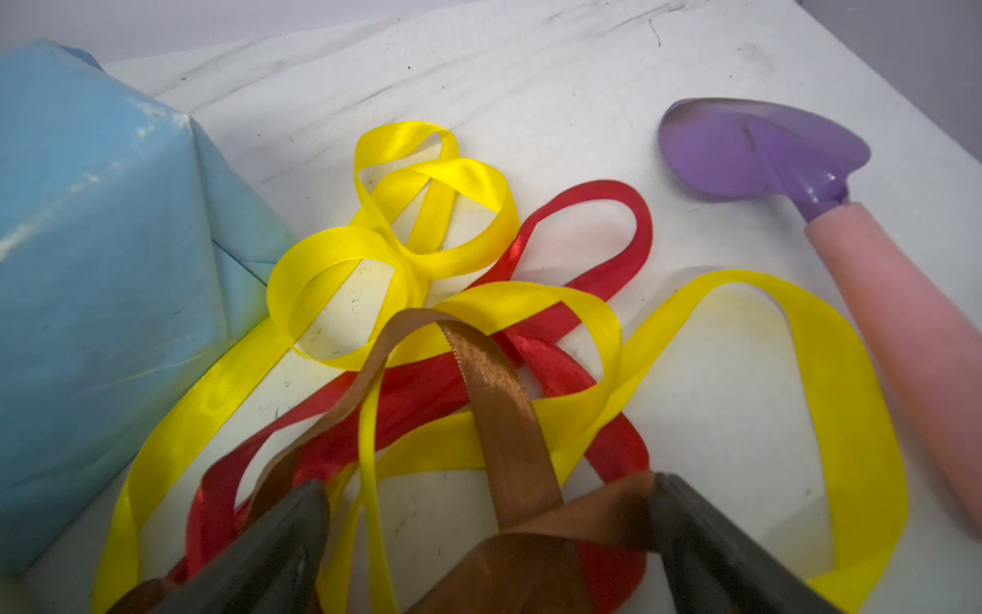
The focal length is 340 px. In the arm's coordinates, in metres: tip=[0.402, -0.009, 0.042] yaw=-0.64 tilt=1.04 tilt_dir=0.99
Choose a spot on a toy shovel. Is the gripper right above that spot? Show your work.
Toy shovel: pixel (759, 149)
Going straight down, the gripper lands at: (493, 504)
Error right in the picture ~ 0.117 m
Error up in the picture ~ 0.123 m
Picture right, in the arm's axes = (cos(yaw), sin(yaw)) = (cos(-0.64), sin(-0.64)) = (0.802, -0.597)
Picture up, in the arm's axes = (-sin(yaw), cos(yaw)) = (0.597, 0.802)
Move = error right * picture right + error up * picture up = 0.117 * (0.802, -0.597) + 0.123 * (0.597, 0.802) = (0.167, 0.029) m
New position = tip + move = (0.402, -0.009) + (0.167, 0.029) = (0.569, 0.020) m
Distance to move = sqrt(0.167**2 + 0.029**2) = 0.169 m
Lined up (within 0.02 m)? 0.169 >= 0.02, so no
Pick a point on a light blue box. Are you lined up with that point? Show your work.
Light blue box: pixel (107, 240)
Going straight down, the gripper lands at: (493, 504)
Error right in the picture ~ -0.109 m
Error up in the picture ~ 0.058 m
Picture right, in the arm's axes = (cos(yaw), sin(yaw)) = (cos(-0.64), sin(-0.64)) = (0.802, -0.597)
Picture up, in the arm's axes = (-sin(yaw), cos(yaw)) = (0.597, 0.802)
Move = error right * picture right + error up * picture up = -0.109 * (0.802, -0.597) + 0.058 * (0.597, 0.802) = (-0.053, 0.112) m
New position = tip + move = (0.402, -0.009) + (-0.053, 0.112) = (0.349, 0.103) m
Distance to move = sqrt((-0.053)**2 + 0.112**2) = 0.124 m
Lined up (within 0.02 m)? 0.124 >= 0.02, so no
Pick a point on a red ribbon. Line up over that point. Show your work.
Red ribbon: pixel (595, 188)
Going straight down, the gripper lands at: (493, 504)
Error right in the picture ~ 0.047 m
Error up in the picture ~ 0.113 m
Picture right, in the arm's axes = (cos(yaw), sin(yaw)) = (cos(-0.64), sin(-0.64)) = (0.802, -0.597)
Picture up, in the arm's axes = (-sin(yaw), cos(yaw)) = (0.597, 0.802)
Move = error right * picture right + error up * picture up = 0.047 * (0.802, -0.597) + 0.113 * (0.597, 0.802) = (0.105, 0.063) m
New position = tip + move = (0.402, -0.009) + (0.105, 0.063) = (0.507, 0.054) m
Distance to move = sqrt(0.105**2 + 0.063**2) = 0.122 m
Lined up before moving (within 0.02 m)? 0.122 >= 0.02, so no
